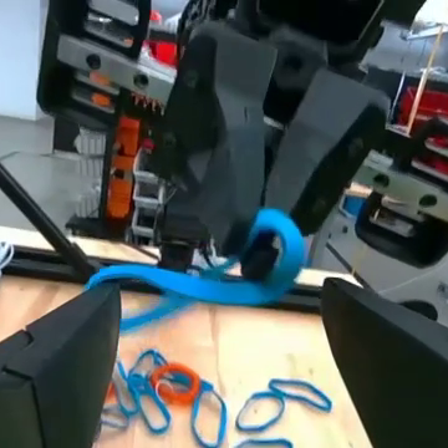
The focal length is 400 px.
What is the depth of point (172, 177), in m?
0.16
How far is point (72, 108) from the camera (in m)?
0.18
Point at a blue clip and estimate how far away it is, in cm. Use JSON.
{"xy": [276, 383], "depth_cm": 49.1}
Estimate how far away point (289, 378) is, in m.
0.51
